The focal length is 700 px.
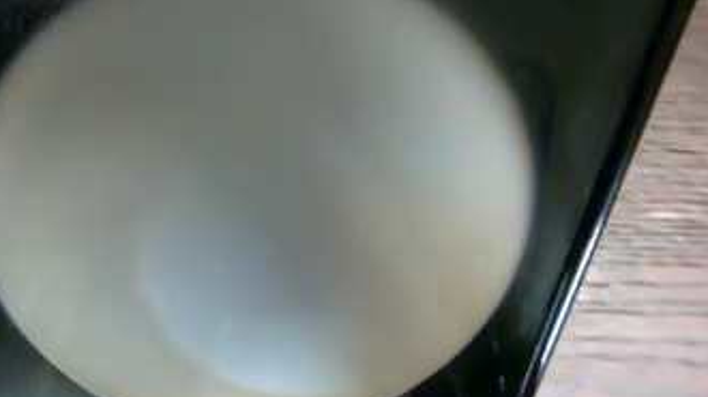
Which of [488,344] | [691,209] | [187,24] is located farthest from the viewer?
[691,209]

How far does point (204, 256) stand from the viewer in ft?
0.238

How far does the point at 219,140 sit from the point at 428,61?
0.071ft

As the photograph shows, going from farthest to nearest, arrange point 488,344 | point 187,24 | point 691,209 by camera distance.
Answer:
point 691,209 > point 488,344 > point 187,24

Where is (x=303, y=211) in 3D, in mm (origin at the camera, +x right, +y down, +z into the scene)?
(-5, 1, 73)

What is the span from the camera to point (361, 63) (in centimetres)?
6.8

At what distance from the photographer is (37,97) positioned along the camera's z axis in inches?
2.49

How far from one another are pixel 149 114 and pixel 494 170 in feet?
0.119

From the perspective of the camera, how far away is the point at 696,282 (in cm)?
17.0

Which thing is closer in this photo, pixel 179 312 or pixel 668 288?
pixel 179 312

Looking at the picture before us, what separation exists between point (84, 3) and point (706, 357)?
0.572 ft

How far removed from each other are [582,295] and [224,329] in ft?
0.360

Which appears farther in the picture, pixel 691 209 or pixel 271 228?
pixel 691 209

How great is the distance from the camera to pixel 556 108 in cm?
7.7

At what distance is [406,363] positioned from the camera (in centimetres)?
8.4

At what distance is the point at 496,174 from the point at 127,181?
0.038 m

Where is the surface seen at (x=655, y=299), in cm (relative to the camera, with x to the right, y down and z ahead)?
(6.7, 2.3, 17.0)

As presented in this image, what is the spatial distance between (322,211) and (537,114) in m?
0.024

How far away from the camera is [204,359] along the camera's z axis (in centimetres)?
7.8

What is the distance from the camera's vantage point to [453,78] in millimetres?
71

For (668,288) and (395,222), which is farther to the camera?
(668,288)

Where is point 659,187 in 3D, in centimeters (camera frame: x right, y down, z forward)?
(6.1, -0.2, 15.3)

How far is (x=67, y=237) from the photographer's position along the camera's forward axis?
0.227 ft
